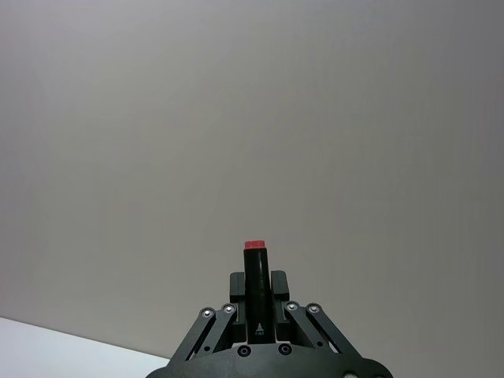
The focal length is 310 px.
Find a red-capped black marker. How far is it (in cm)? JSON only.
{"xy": [257, 290], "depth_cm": 14.6}
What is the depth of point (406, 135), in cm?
30.7
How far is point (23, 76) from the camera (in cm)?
53.0
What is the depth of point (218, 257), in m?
0.416
